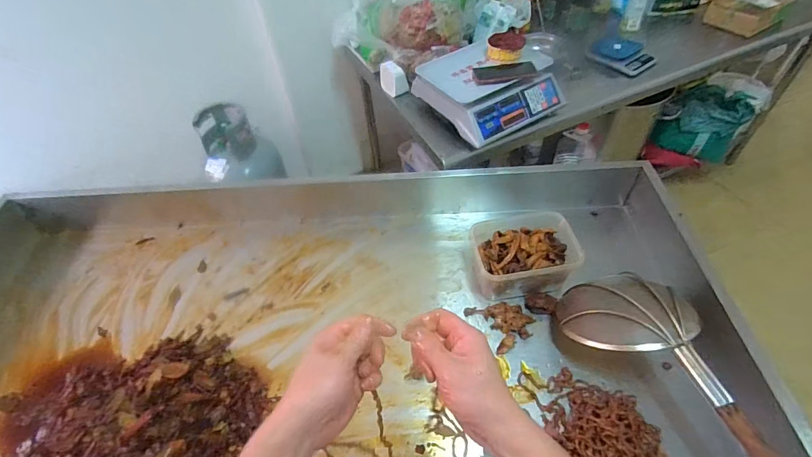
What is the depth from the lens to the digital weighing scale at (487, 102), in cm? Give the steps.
Edges: (435, 111), (553, 61)
Physical span across the line of sight ≈ 34.4 cm
Span in pixels = √((553 - 435)² + (111 - 61)²) = 128 px
Focal length ≈ 410 px
Distance = focal length × physical span / span in pixels = 410 × 34.4 / 128 = 110.2 cm
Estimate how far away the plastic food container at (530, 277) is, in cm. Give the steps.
Edges: (472, 264), (581, 247)
Physical span across the line of sight ≈ 26.7 cm
Span in pixels = √((581 - 472)² + (264 - 247)²) = 110 px
Distance = focal length × physical span / span in pixels = 410 × 26.7 / 110 = 99.5 cm
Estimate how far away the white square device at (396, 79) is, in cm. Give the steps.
Edges: (392, 60), (392, 97)
Physical span across the line of sight ≈ 10.5 cm
Span in pixels = 97 - 60 = 37 px
Distance = focal length × physical span / span in pixels = 410 × 10.5 / 37 = 116.4 cm
